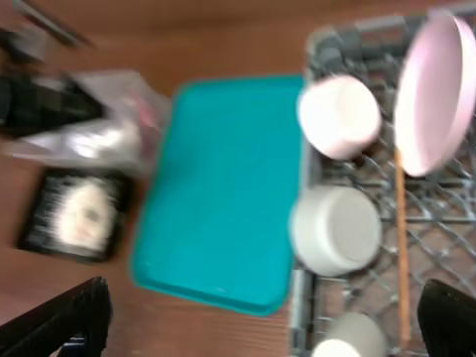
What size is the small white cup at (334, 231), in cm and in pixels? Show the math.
Actual size ≈ 11.2 cm
Edge pixels: (291, 231), (381, 231)
Size in pixels = 381 − 291 = 90 px
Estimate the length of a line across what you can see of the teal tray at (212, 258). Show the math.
Actual size ≈ 43.4 cm
Edge pixels: (204, 303), (248, 78)
Size in pixels = √((248 − 204)² + (303 − 78)²) = 229 px
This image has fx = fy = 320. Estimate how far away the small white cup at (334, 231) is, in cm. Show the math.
Distance from the camera = focal length × actual size ÷ size in pixels = 320 × 11.2 ÷ 90 = 39.8 cm
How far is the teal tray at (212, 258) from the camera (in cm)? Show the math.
Distance from the camera = focal length × actual size ÷ size in pixels = 320 × 43.4 ÷ 229 = 60.6 cm
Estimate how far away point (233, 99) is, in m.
0.66
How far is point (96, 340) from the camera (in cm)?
8.8
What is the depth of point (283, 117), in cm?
60.0
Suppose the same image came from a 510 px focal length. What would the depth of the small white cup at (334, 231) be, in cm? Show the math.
Distance from the camera = focal length × actual size ÷ size in pixels = 510 × 11.2 ÷ 90 = 63.5 cm
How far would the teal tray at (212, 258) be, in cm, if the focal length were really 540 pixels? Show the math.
Distance from the camera = focal length × actual size ÷ size in pixels = 540 × 43.4 ÷ 229 = 102.3 cm
